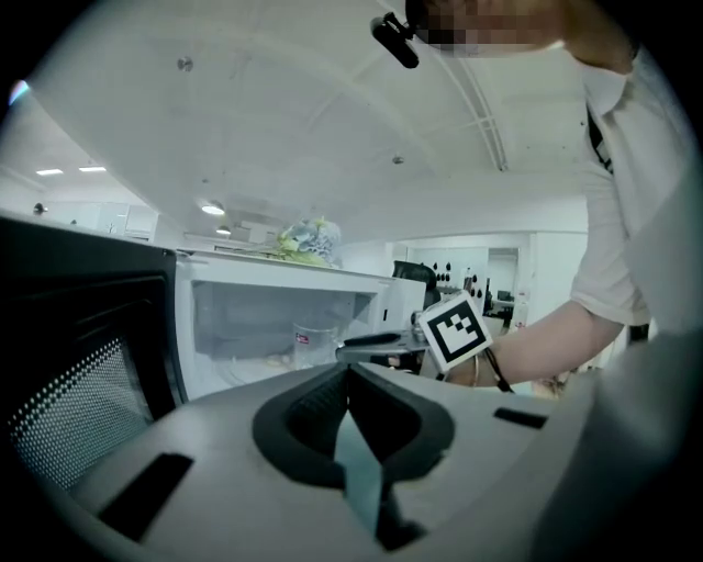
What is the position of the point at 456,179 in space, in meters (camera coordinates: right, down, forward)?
(2.341, -2.234, 2.963)

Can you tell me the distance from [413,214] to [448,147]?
173.2 centimetres

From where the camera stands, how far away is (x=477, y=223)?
2.76 metres

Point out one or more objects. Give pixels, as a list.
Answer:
- cup [310,339]

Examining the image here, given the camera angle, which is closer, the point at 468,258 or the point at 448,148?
the point at 448,148

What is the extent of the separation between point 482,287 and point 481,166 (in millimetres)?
3160

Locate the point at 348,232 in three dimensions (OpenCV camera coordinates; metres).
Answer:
(-0.058, -1.663, 5.577)

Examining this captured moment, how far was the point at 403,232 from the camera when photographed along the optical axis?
4.05 metres

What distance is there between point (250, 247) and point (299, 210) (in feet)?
8.82

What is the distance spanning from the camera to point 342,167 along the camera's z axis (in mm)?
3325

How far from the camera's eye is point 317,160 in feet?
10.29

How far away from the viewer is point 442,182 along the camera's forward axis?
3211mm

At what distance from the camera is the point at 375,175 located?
3.51 meters

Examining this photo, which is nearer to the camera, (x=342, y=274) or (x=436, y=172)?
(x=342, y=274)

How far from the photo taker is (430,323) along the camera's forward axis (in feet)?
0.53

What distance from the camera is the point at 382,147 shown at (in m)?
2.63

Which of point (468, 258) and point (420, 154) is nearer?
point (420, 154)

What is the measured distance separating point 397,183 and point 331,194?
1868 mm
